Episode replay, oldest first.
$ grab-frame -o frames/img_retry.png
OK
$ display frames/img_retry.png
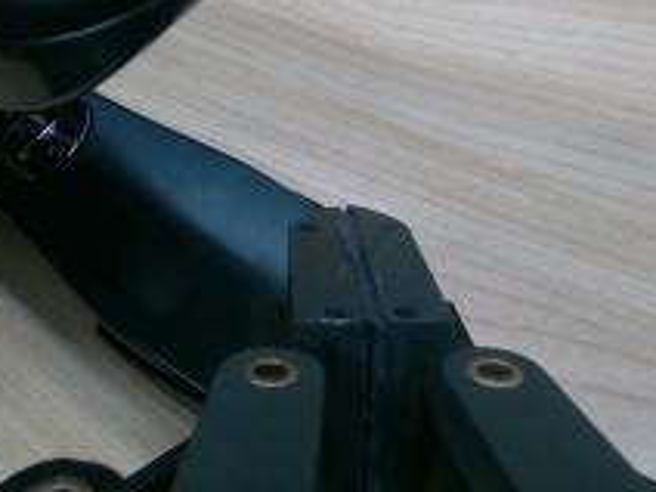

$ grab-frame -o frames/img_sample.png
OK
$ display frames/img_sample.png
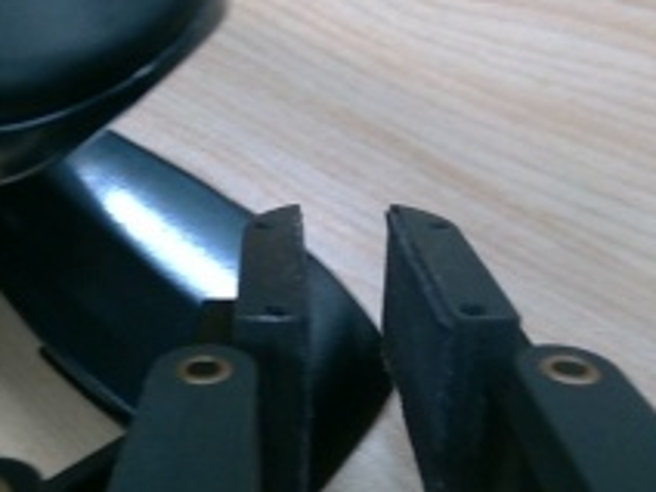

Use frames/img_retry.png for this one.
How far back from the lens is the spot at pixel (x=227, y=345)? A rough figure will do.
~4 in
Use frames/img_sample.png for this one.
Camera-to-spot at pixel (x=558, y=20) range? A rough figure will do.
~7 in
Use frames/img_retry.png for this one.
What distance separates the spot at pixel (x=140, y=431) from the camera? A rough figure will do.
~5 in
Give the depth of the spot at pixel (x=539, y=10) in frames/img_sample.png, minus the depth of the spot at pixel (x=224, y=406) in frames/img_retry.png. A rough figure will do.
5 in
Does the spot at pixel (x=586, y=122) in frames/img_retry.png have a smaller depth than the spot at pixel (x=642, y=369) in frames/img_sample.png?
No
